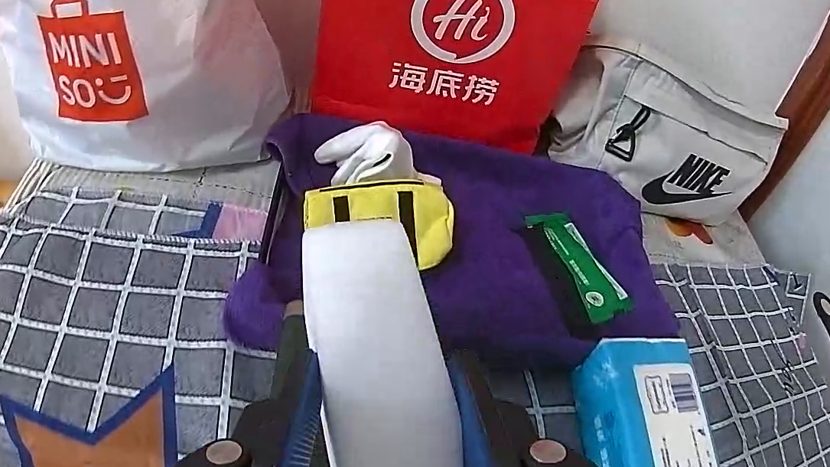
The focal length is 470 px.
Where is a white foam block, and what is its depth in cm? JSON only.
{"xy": [392, 432], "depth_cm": 9.8}
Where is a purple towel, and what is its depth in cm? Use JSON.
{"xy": [490, 298], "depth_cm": 36.1}
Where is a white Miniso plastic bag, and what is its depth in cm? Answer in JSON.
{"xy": [142, 56], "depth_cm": 26.2}
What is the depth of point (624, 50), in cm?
38.7
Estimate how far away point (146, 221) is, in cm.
34.1
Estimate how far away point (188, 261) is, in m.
0.330
